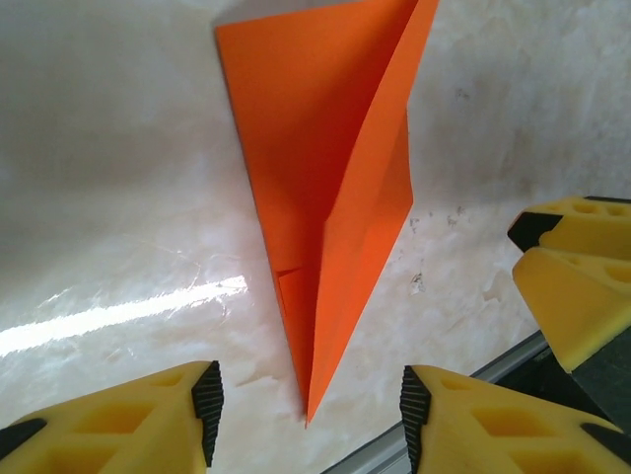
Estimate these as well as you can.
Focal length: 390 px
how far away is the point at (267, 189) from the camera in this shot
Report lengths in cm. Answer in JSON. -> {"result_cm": 15.7}
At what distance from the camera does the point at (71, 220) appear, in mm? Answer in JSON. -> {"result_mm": 119}
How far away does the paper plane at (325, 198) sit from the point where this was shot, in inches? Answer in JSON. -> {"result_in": 6.9}
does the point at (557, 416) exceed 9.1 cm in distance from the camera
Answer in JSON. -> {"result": false}
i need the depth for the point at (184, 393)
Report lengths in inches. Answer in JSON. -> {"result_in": 2.9}
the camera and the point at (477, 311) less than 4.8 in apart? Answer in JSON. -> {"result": false}
